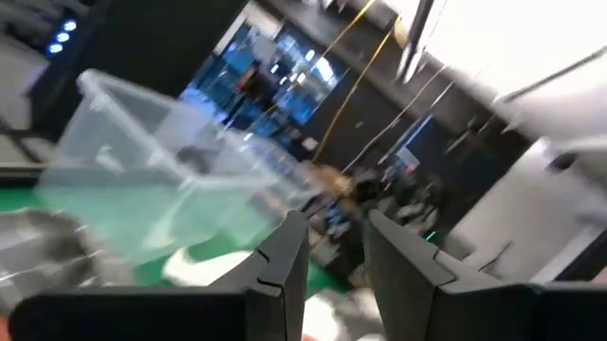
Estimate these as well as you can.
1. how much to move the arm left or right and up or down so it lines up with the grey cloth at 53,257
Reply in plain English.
21.0 cm left and 8.8 cm down should do it.
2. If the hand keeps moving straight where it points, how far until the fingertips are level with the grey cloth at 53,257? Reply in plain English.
Estimated 10.5 cm.
